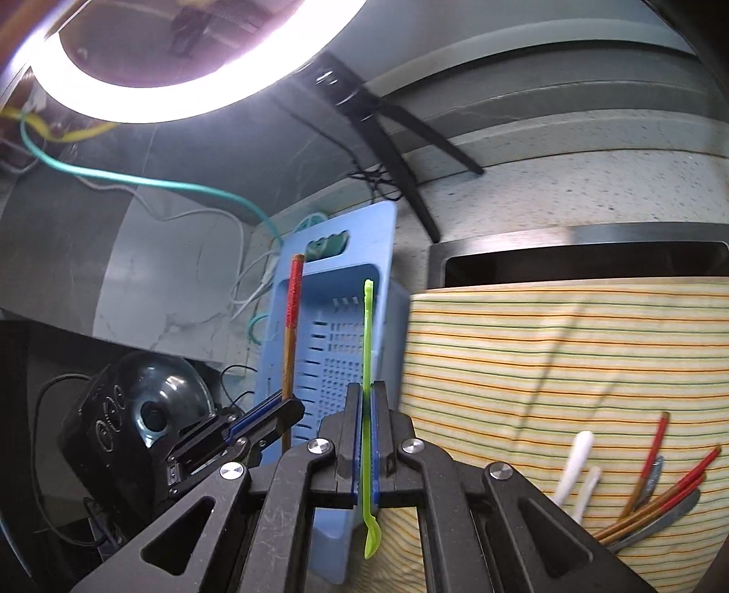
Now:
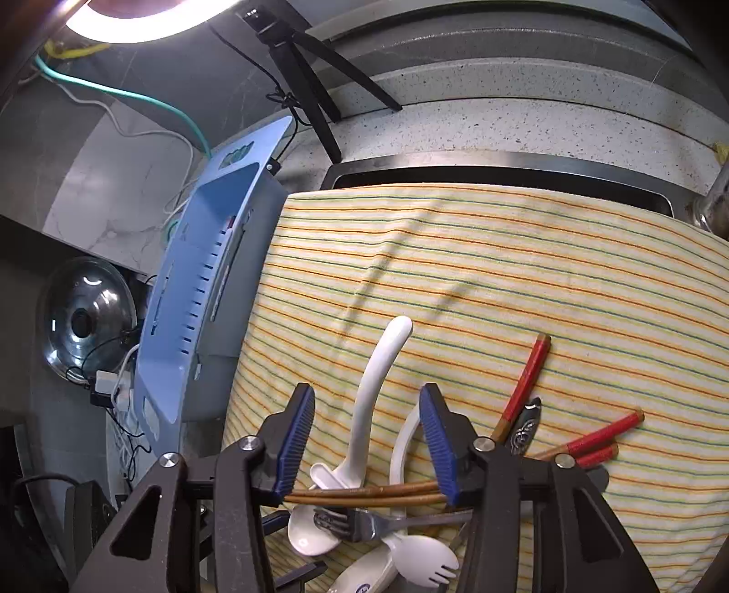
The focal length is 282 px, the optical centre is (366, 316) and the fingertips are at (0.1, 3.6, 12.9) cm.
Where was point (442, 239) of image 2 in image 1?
[588, 343]
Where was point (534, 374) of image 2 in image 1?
[659, 441]
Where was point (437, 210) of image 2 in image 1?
[580, 315]
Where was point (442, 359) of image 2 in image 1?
[600, 445]
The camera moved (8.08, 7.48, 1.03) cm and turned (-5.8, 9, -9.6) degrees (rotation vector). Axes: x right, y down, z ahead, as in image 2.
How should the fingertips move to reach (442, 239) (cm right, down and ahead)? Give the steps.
In image 1: (588, 343)
Lens distortion: too large to triangulate
Estimated depth ≈ 16.7 cm
Right of the camera ≈ 4.8 cm
Down from the camera ≈ -4.8 cm
Offset = (right, down, depth) - fingertips = (4.8, -4.8, 16.7) - (0.1, 3.6, 12.9) = (4.7, -8.4, 3.8) cm
Between the fingers? no
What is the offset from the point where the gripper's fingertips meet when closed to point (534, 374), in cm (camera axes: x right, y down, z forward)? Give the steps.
In image 1: (659, 441)
Lens distortion: too large to triangulate
Estimated depth ≈ 11.9 cm
Right of the camera ≈ 8.3 cm
Down from the camera ≈ 2.9 cm
Offset = (right, down, depth) - fingertips = (8.3, 2.9, 11.9) - (0.1, 3.6, 12.9) = (8.2, -0.7, -1.0) cm
Between the fingers? no
